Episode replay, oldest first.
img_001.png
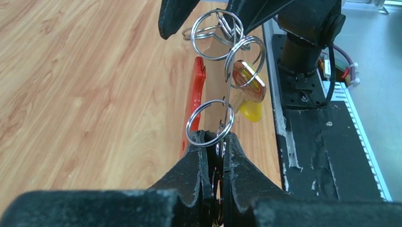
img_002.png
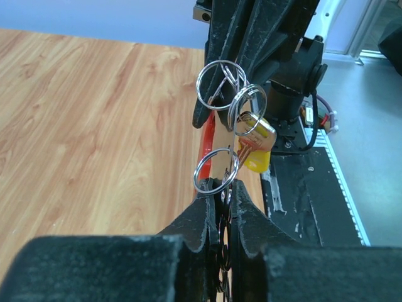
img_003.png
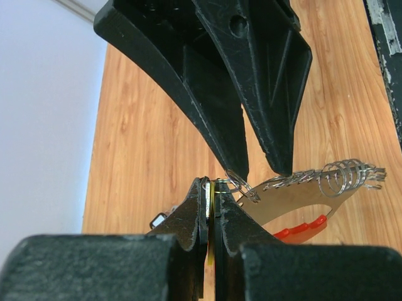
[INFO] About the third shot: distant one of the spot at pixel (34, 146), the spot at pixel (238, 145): the spot at pixel (34, 146)
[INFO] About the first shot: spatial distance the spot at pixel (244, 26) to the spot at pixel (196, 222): 5.2 inches
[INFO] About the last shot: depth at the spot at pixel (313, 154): 13.6 inches
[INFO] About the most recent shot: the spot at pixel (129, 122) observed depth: 26.8 inches
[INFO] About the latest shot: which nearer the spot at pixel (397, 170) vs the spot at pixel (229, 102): the spot at pixel (229, 102)
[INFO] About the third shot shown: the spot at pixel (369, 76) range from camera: 12.7 inches
